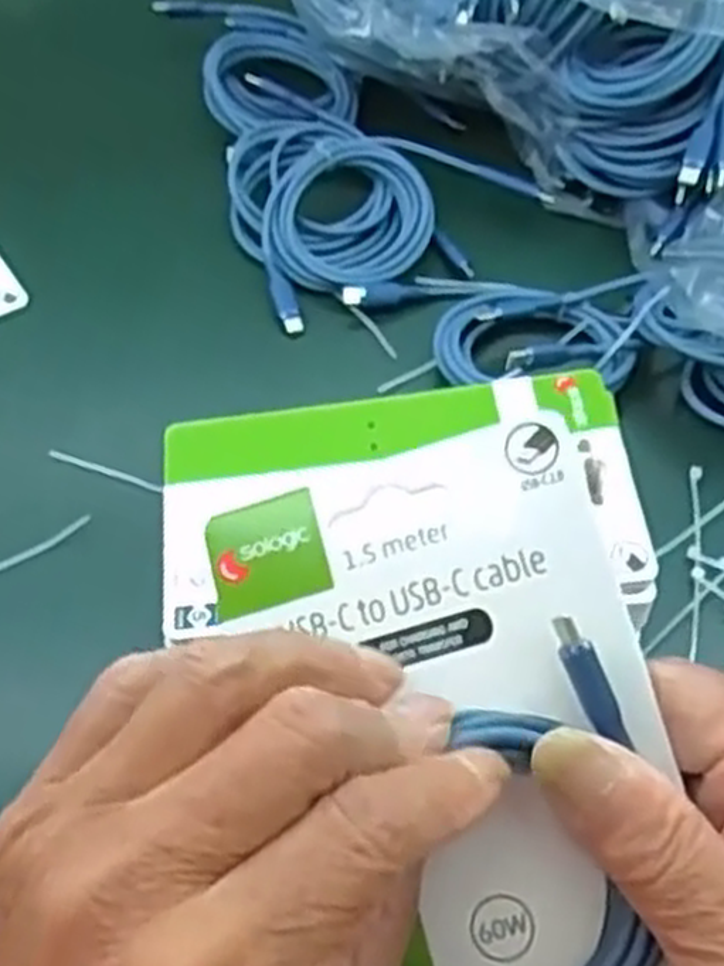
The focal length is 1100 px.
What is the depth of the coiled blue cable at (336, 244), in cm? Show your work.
Endpoints: (237, 244), (423, 176)
Real span ≈ 9.6 cm
Span in the image = sqrt((423 - 237)^2 + (244 - 176)^2) = 198 px
Distance from the camera = focal length * real span / span in the image = 1100 * 9.6 / 198 = 53.3 cm
